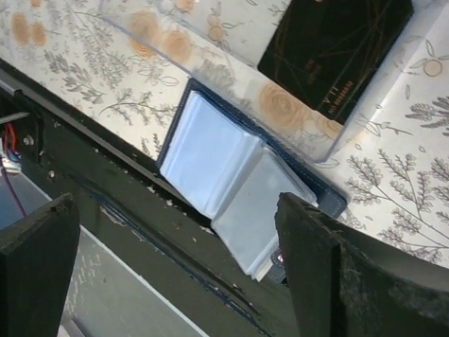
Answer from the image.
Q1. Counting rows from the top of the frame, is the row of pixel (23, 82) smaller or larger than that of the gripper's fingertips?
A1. smaller

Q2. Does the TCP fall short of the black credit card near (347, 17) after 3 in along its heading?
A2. yes

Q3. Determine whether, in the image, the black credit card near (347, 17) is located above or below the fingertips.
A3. above

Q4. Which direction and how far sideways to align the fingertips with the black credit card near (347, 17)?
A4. 4.0 in right

